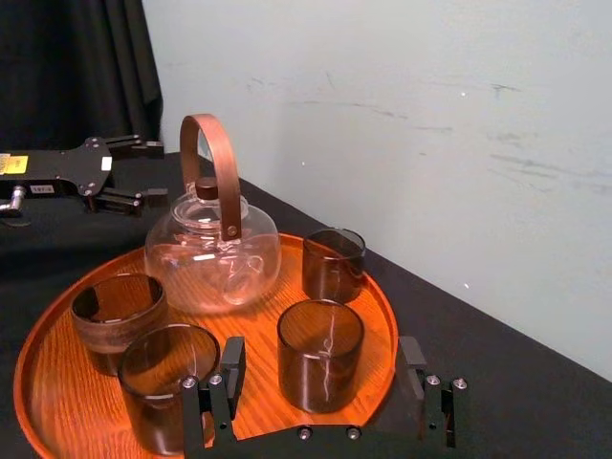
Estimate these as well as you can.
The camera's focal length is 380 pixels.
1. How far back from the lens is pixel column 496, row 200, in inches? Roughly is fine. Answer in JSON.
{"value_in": 16}
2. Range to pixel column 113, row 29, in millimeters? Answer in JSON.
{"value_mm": 958}
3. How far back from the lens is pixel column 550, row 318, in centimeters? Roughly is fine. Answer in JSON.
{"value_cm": 39}
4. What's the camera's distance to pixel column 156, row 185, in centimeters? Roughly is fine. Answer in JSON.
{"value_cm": 75}
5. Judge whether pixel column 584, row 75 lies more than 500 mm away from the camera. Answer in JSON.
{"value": false}
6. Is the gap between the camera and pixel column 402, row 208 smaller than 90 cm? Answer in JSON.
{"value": true}
